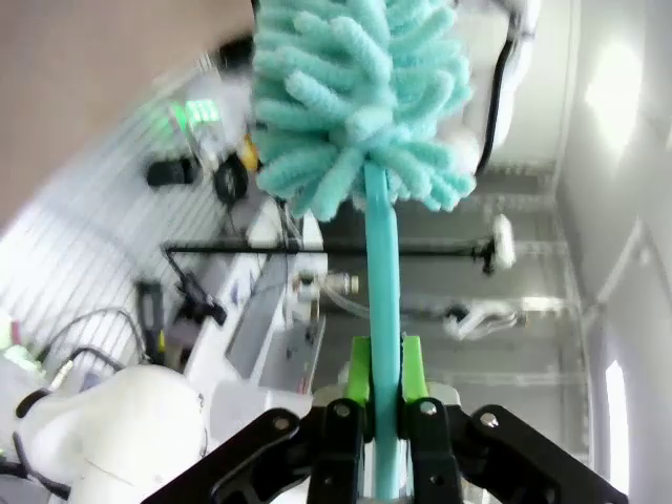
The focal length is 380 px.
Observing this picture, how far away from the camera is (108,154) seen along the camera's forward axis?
63.8 cm

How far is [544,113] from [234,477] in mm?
3894

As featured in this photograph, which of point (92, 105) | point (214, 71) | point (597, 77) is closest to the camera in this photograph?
point (92, 105)

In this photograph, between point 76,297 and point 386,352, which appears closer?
point 386,352

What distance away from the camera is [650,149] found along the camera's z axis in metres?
1.62

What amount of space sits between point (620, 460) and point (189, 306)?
251.1 cm

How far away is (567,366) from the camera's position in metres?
2.32

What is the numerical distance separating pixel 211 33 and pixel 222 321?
26.28 inches

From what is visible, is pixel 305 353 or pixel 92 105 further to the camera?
pixel 305 353

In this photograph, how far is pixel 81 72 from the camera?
1.341ft

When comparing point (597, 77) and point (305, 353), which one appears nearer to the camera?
point (305, 353)

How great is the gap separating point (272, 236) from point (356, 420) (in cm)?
106.1

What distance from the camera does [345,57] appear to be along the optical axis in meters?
0.12

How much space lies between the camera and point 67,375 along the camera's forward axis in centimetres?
53.2

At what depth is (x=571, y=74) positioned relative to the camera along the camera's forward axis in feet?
8.75

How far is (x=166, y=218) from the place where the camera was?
0.83 meters

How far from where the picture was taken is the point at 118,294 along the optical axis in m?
0.68

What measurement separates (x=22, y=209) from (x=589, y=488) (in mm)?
542

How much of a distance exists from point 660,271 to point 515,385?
1.28m

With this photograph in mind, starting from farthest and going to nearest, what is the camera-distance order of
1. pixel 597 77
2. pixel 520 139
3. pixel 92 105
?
pixel 520 139 → pixel 597 77 → pixel 92 105

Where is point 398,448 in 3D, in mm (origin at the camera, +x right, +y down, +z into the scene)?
(20, 64, 116)

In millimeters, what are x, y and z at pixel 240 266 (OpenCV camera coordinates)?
(-255, 24, 978)

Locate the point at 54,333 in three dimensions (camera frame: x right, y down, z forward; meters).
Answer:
(-0.490, 0.132, 0.519)
